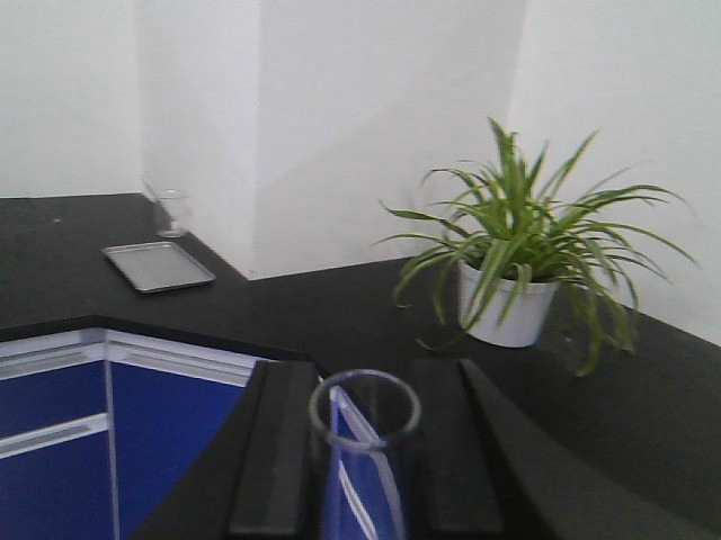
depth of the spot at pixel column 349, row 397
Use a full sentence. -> In camera coordinates, the spot at pixel column 349, row 397 has a depth of 110 mm.
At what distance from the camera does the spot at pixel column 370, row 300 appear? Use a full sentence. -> The camera is separated from the spot at pixel column 370, row 300 by 1079 mm.
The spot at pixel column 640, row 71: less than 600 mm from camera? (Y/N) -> N
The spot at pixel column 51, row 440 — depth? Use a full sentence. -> The spot at pixel column 51, row 440 has a depth from the camera of 973 mm.
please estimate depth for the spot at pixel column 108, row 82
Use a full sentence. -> The camera is separated from the spot at pixel column 108, row 82 by 1499 mm.
